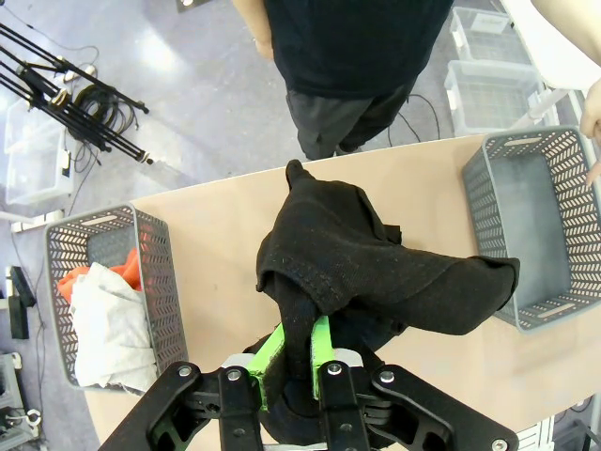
### Say which is more distant from the camera: the spot at pixel (456, 247) or the spot at pixel (210, 60).
The spot at pixel (210, 60).

### Depth reading at the spot at pixel (247, 99)?
It's roughly 1.58 m from the lens.

### Where along the depth axis is the spot at pixel (125, 126), counting from the camera?
Maybe 1.65 m.

### Work out whether the spot at pixel (235, 174) or the spot at pixel (161, 280) is the more distant one.
The spot at pixel (235, 174) is the farther one.

### Compute the depth of the spot at pixel (287, 146) in camera coordinates.
Roughly 1.53 m.

